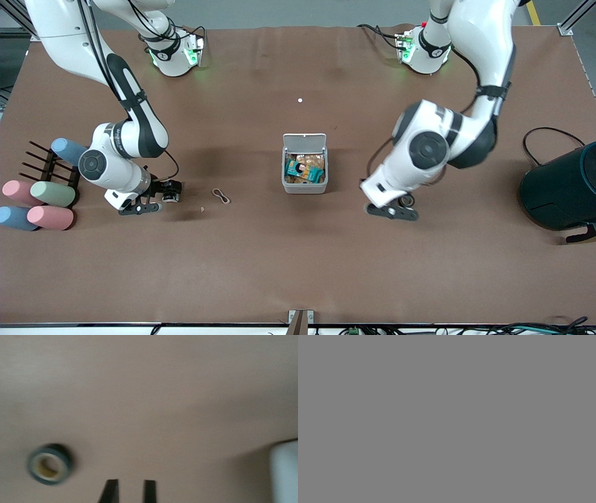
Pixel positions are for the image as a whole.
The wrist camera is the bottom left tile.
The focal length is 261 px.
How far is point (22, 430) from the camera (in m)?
0.335
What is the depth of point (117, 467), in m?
0.347
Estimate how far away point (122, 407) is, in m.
0.331
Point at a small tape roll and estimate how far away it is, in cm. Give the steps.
Location: (50, 464)
Edges: (32, 476), (68, 453)
Size in pixels = √((68 - 32)² + (476 - 453)²) = 43 px
Real size ≈ 5.3 cm
Distance from the camera = focal length × real size / size in pixels = 261 × 5.3 / 43 = 32.2 cm
